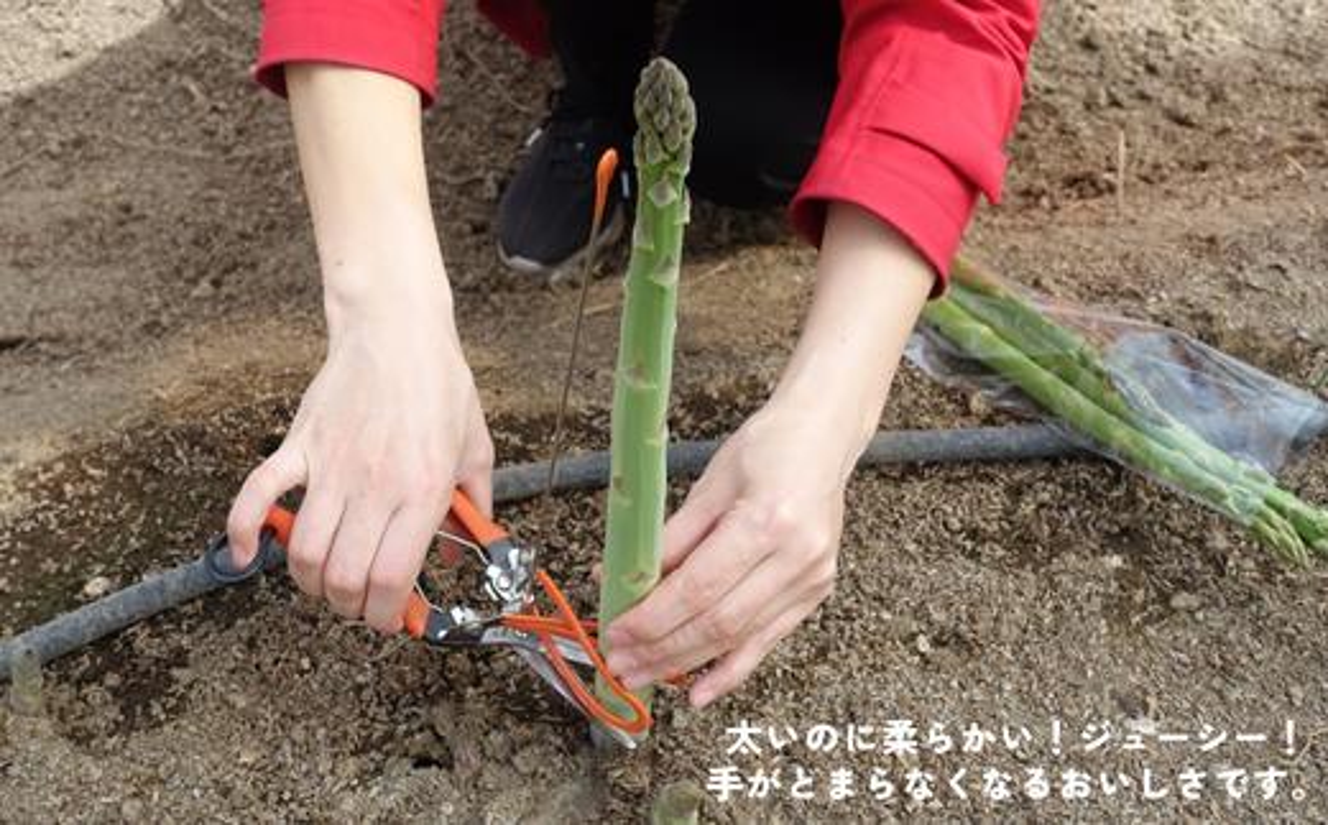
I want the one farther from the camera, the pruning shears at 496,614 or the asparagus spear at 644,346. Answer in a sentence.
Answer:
As for the pruning shears at 496,614 and the asparagus spear at 644,346, the farther away is the pruning shears.
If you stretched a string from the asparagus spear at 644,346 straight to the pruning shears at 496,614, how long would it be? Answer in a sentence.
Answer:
The Euclidean distance from the asparagus spear at 644,346 to the pruning shears at 496,614 measures 194 millimeters.
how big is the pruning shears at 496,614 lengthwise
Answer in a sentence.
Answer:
The longest visible dimension of the pruning shears at 496,614 is 183 millimeters.
